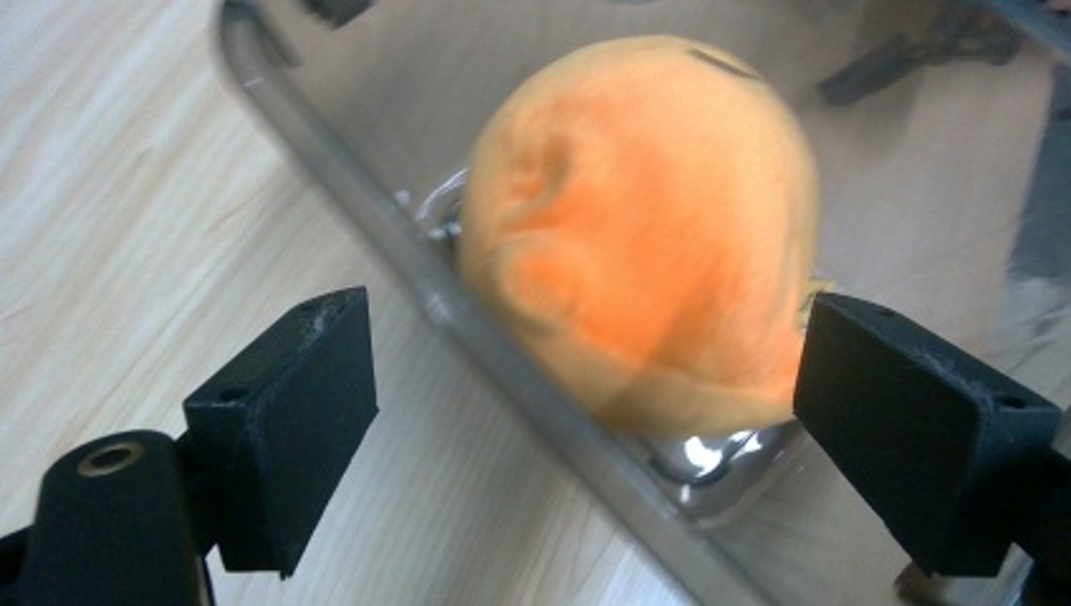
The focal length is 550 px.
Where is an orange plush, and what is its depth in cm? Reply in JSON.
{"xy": [637, 248], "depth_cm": 13.8}
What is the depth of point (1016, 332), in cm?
23.9
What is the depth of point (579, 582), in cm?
21.7
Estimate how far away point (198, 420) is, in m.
0.07
